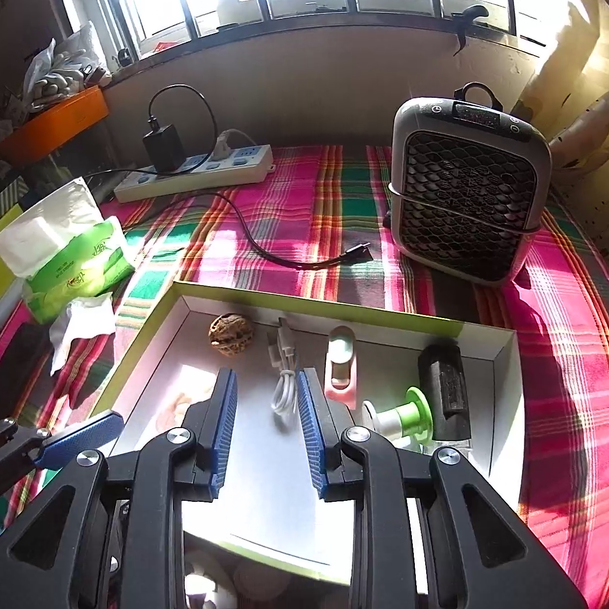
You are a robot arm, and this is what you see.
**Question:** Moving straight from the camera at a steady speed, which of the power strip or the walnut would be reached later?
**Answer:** The power strip

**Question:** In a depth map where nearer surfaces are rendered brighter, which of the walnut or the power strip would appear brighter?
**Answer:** The walnut

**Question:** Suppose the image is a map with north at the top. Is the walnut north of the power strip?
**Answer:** No

